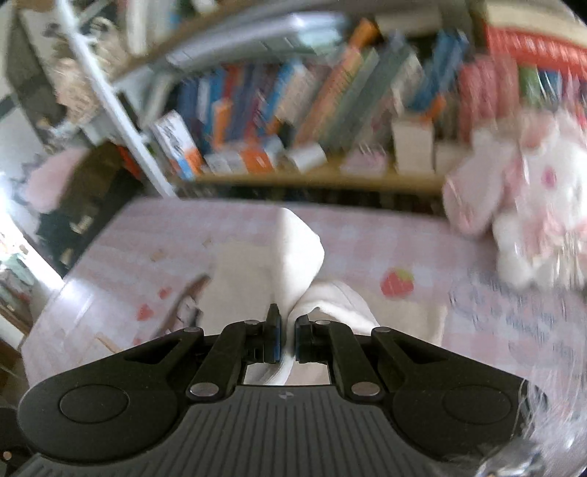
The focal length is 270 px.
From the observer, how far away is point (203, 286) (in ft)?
1.228

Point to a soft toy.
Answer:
[528,206]

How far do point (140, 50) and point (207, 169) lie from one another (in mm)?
288

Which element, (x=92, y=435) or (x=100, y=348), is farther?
(x=100, y=348)

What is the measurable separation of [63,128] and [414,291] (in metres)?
1.293

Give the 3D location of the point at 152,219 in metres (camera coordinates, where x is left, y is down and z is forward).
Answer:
(0.304, -0.056, 0.579)

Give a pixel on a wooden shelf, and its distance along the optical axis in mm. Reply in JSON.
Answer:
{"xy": [315, 179], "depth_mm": 415}

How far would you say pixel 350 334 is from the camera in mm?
84

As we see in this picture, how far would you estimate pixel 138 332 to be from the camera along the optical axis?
0.352 m

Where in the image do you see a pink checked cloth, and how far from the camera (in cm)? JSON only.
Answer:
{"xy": [367, 239], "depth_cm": 34.0}

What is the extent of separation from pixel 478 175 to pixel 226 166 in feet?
1.387

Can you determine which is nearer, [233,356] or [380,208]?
[233,356]

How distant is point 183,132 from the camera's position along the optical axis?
51.4 centimetres

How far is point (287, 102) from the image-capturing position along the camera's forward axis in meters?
0.412

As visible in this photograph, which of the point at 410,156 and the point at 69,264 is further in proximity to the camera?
the point at 69,264

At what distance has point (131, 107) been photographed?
52.5 cm

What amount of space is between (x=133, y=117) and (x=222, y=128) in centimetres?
24.8

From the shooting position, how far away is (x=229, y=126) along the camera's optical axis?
0.494m

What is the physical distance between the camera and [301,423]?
46 millimetres

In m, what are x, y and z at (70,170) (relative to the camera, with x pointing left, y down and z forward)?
(0.715, -0.248, 0.685)
